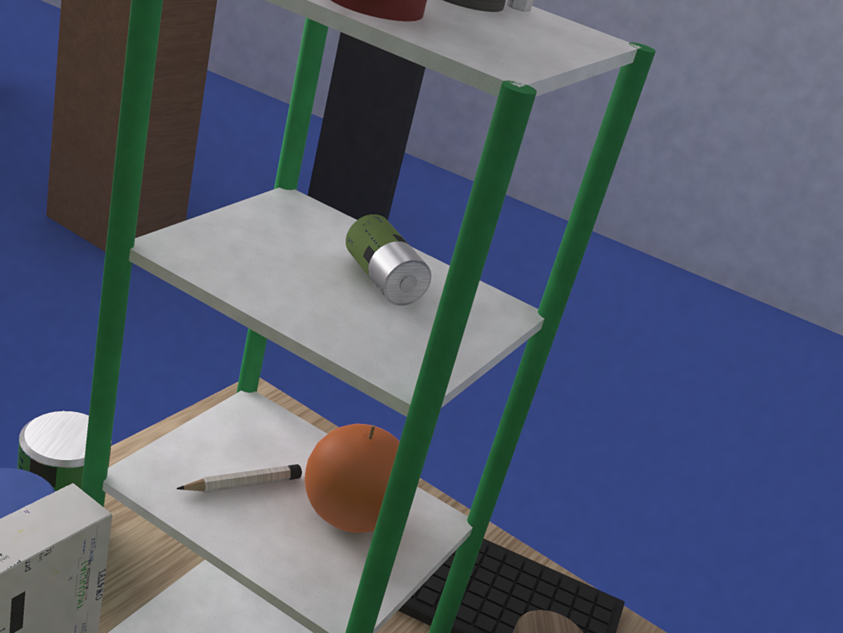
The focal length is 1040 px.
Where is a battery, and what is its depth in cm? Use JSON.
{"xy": [388, 259], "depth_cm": 64.2}
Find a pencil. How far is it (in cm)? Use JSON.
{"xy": [244, 479], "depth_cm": 74.6}
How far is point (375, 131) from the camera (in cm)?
309.2
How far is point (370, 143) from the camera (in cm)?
311.4
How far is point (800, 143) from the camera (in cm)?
347.6
